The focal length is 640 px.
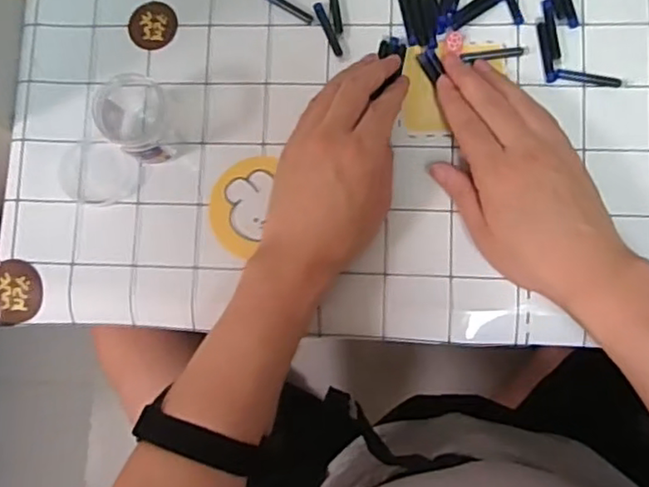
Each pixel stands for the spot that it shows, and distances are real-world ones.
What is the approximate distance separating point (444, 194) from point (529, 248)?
0.084m

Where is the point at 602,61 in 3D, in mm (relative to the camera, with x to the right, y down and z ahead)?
(210, -138, 481)

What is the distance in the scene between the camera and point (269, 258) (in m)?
0.431

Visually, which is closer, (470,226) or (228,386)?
(228,386)

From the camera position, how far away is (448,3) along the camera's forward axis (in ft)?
1.613

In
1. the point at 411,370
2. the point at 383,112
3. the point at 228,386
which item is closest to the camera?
the point at 228,386

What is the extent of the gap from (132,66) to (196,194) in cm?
11.8

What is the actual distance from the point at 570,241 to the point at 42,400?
1233mm

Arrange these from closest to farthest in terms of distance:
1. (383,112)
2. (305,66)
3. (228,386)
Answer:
(228,386) → (383,112) → (305,66)

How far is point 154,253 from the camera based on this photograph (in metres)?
0.488

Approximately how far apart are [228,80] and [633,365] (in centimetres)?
35.2

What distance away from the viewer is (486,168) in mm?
428

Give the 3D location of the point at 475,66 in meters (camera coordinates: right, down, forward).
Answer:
(0.114, -0.133, 0.477)

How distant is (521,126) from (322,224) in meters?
0.157

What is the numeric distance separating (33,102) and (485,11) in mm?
363

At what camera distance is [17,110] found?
509 millimetres

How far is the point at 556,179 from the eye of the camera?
1.369ft

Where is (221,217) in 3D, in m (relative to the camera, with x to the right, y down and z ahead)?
(-0.079, -0.020, 0.487)

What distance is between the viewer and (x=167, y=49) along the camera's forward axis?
51.0cm

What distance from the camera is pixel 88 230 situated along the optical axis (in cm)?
49.1

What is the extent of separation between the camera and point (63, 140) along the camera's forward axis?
500mm

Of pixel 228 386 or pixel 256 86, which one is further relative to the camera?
pixel 256 86
